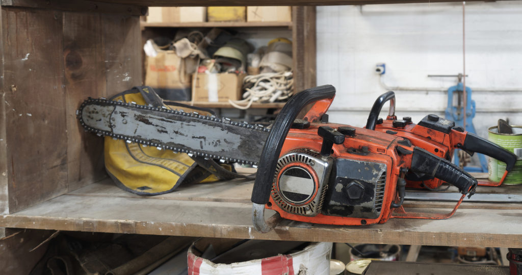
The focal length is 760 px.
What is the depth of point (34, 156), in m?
1.662
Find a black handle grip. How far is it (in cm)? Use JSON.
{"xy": [280, 138], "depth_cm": 136.6}
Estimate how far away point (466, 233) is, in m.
1.448
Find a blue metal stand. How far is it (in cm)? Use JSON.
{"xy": [460, 122], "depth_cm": 324.5}
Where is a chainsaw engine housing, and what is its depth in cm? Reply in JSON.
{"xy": [336, 177], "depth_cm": 144.7}
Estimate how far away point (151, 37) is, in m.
3.396
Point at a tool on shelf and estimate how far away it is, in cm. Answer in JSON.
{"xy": [290, 157], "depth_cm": 144.4}
